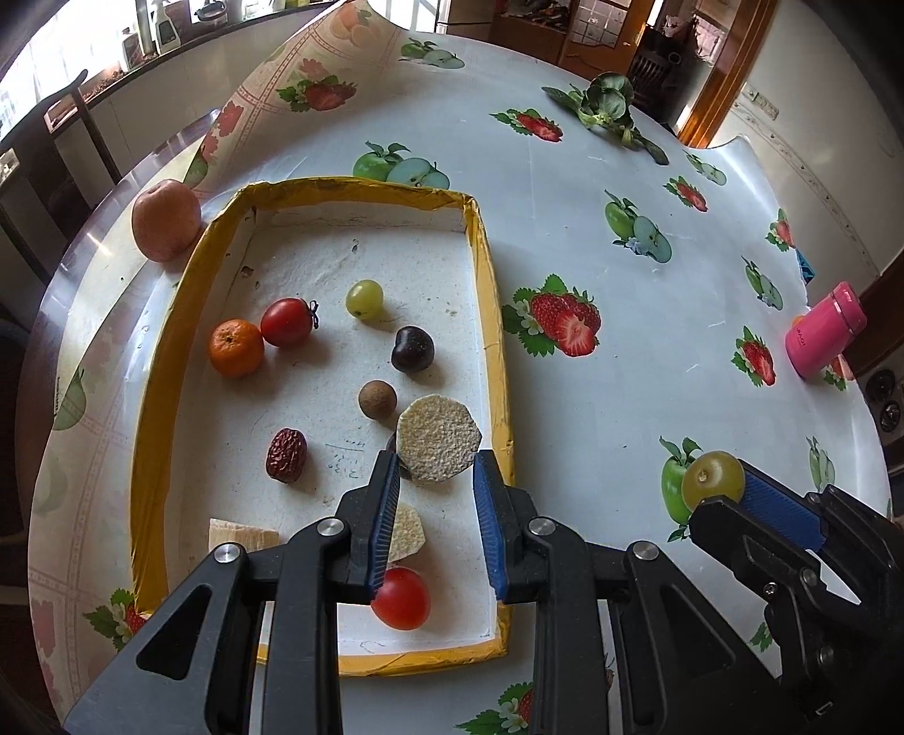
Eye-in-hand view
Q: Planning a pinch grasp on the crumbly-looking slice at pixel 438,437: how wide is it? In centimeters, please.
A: It's about 2.8cm across.
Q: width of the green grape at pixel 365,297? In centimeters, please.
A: Approximately 2.3cm.
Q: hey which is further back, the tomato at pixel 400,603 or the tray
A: The tray is further.
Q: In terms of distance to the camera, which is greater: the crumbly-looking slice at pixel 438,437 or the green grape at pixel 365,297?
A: The green grape is deeper.
